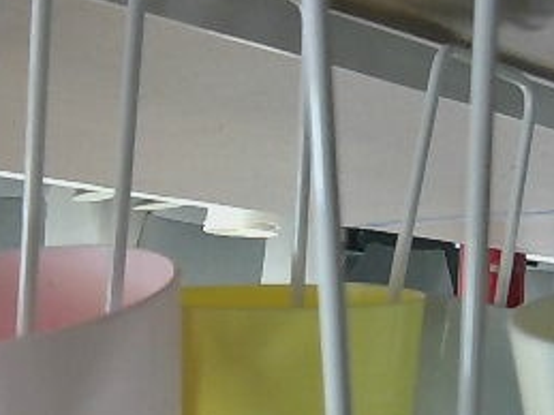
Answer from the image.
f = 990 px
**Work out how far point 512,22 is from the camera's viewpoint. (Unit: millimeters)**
285 mm.

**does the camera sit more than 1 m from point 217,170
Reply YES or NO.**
NO.

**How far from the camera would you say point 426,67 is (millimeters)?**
304 mm.

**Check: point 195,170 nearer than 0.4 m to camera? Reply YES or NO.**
NO.

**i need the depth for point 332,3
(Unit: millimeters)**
277 mm.

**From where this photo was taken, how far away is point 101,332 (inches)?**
7.2 in.

